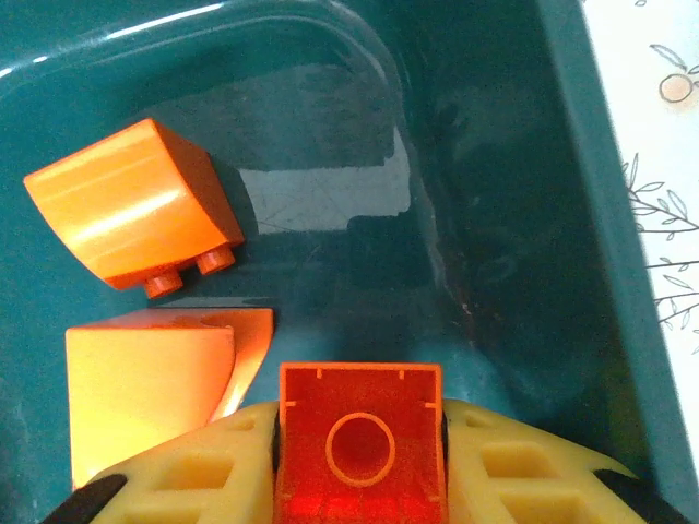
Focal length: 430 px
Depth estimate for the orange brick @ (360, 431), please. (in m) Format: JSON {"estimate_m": 0.081}
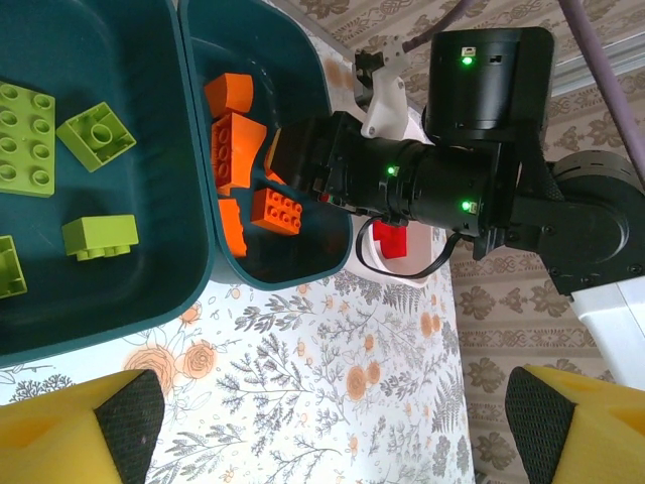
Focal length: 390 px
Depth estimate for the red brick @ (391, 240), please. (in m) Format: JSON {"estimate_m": 0.547}
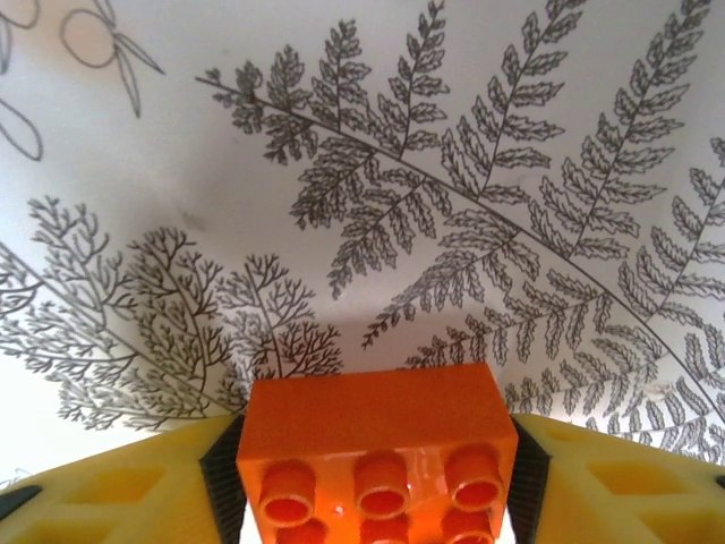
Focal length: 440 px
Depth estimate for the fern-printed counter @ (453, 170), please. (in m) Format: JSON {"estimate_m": 0.069}
